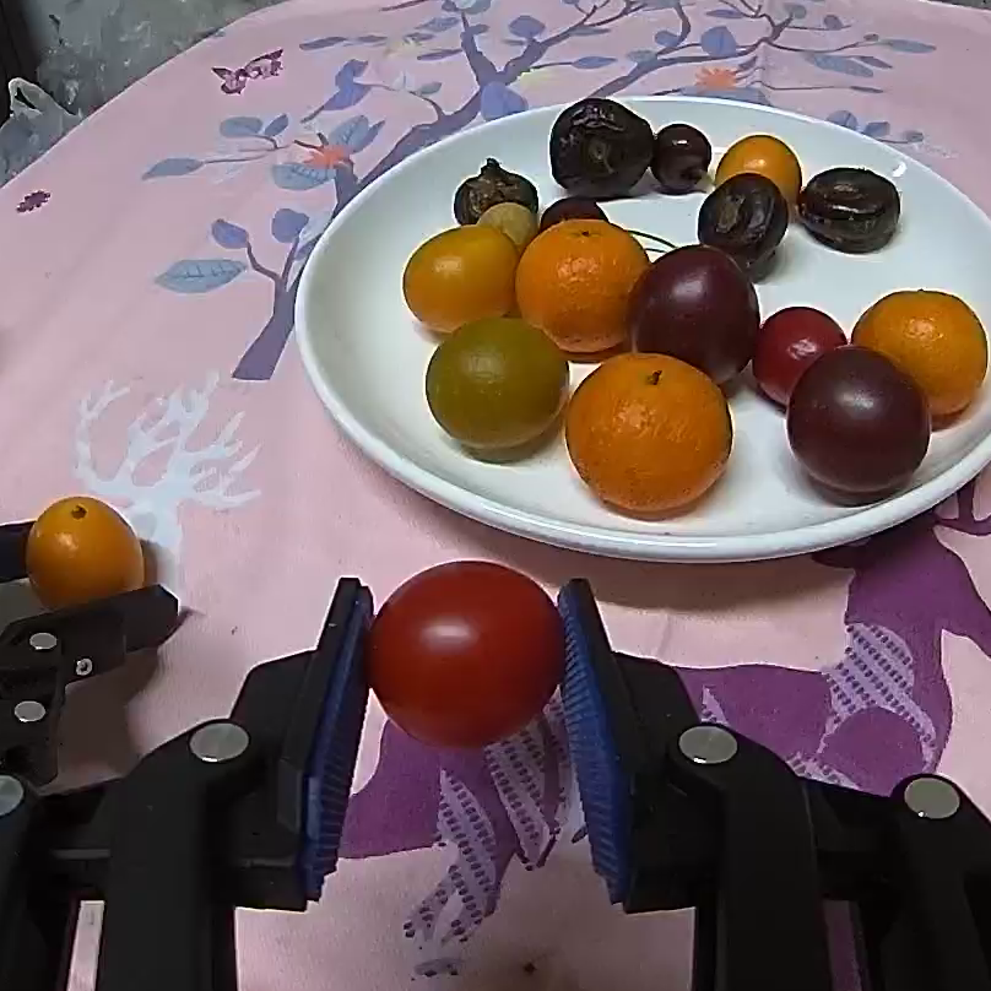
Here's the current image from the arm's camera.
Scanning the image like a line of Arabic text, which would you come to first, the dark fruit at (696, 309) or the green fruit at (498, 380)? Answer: The dark fruit
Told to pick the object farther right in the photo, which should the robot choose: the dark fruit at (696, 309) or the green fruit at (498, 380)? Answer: The dark fruit
